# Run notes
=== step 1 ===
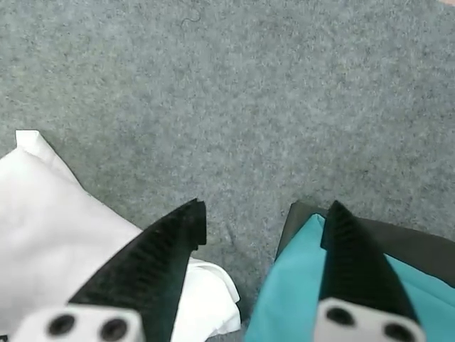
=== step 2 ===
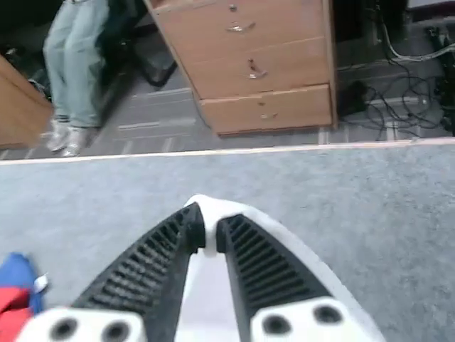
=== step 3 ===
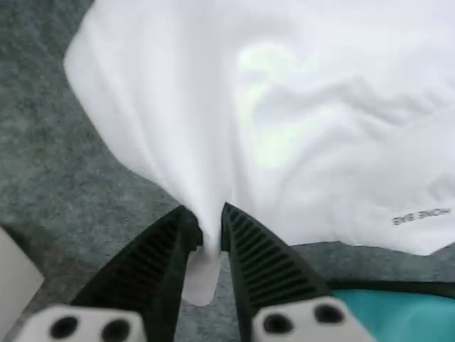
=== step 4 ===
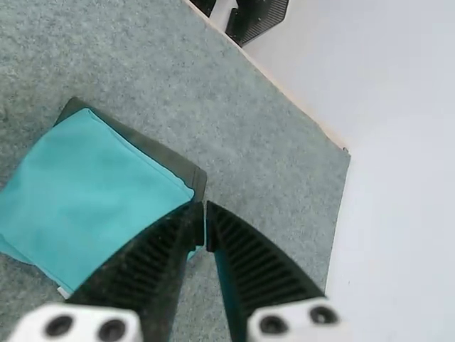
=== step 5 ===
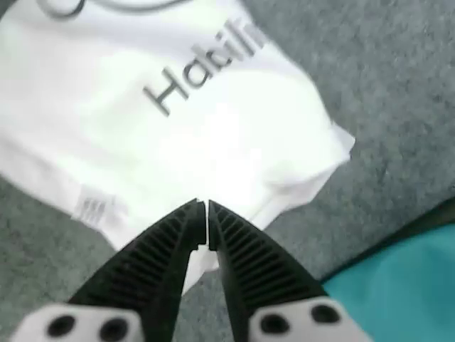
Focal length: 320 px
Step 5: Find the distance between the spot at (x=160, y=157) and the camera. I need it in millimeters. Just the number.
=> 189
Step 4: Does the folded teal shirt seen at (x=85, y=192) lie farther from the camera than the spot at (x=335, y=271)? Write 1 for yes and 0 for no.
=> 0
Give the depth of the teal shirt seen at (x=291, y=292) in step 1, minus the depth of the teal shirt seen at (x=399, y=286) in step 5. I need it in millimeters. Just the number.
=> 32
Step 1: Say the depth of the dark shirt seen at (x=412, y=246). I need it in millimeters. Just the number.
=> 250
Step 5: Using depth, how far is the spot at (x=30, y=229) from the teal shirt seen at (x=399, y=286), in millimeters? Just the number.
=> 230
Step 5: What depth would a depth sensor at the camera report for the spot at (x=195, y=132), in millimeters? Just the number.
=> 185
